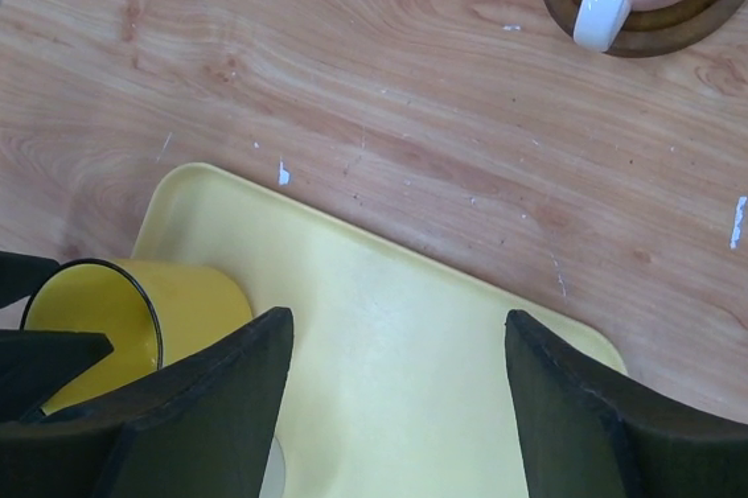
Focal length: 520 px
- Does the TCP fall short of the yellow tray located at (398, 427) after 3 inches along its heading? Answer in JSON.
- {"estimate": false}
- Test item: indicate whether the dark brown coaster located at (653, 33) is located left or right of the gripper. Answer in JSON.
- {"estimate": "right"}
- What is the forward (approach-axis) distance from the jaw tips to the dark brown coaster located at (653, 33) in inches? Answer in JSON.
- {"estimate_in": 6.6}
